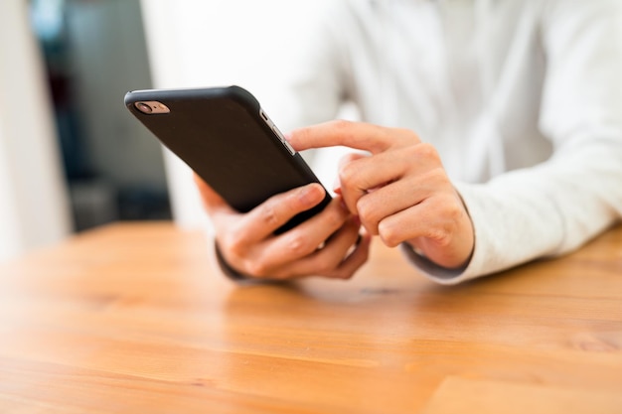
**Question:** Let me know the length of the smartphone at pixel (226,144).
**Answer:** about 5.1 inches

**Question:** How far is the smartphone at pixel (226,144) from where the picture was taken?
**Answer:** about 19.5 inches

